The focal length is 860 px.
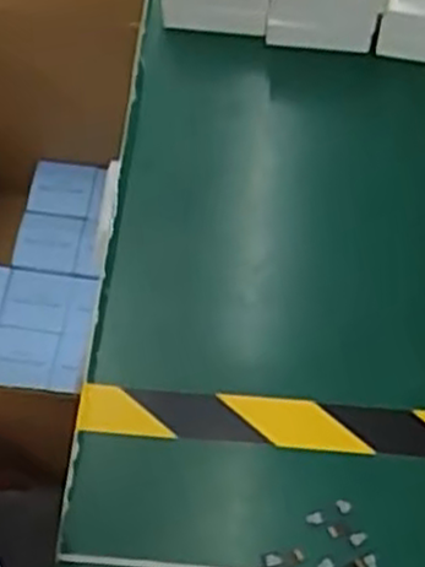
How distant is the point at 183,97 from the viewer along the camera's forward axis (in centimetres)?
85.4

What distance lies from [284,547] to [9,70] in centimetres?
98.1

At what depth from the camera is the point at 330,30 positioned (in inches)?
32.85

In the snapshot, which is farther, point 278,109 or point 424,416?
point 278,109

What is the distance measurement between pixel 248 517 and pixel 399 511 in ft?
0.384

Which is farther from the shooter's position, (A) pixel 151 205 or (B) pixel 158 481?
(A) pixel 151 205

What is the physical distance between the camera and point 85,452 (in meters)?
0.675

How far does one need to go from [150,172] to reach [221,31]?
0.557 ft

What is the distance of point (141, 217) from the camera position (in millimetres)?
793

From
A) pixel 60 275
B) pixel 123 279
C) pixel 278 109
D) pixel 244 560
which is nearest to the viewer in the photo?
pixel 244 560

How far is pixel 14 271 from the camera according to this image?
58.47 inches

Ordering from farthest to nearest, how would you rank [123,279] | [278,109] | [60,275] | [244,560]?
[60,275] → [278,109] → [123,279] → [244,560]

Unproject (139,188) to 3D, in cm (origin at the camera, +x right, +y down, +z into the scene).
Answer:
(-6.7, -8.7, 80.5)

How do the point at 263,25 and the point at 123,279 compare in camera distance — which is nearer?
the point at 123,279

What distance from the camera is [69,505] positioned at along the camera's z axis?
25.73 inches

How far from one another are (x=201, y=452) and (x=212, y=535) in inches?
2.63

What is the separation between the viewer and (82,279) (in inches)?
58.24

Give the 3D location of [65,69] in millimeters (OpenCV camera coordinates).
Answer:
(-231, -335, 1397)

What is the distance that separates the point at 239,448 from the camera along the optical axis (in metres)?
0.678

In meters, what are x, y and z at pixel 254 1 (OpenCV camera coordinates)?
(0.040, -0.266, 0.838)

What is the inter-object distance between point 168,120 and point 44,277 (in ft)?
2.298

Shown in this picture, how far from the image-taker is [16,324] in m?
1.437

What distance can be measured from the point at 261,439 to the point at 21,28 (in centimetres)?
87.8
